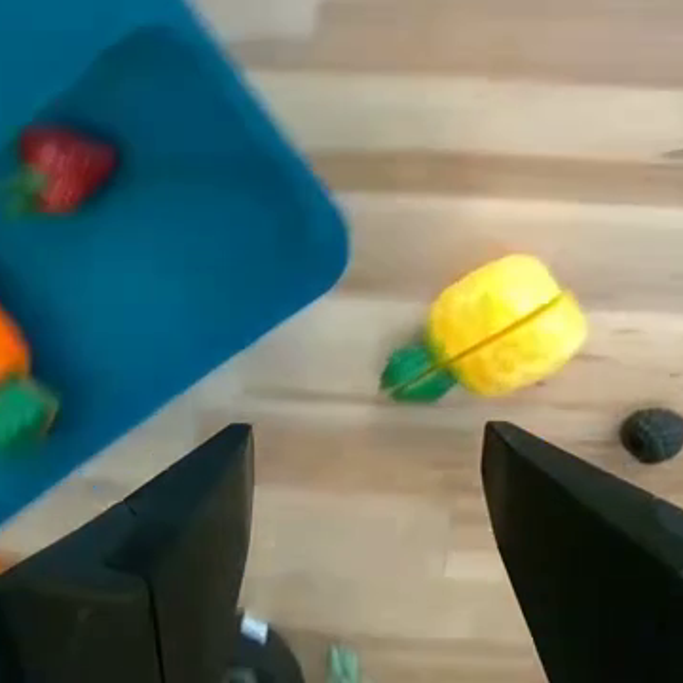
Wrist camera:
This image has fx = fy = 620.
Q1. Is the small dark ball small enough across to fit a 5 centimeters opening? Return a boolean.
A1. True

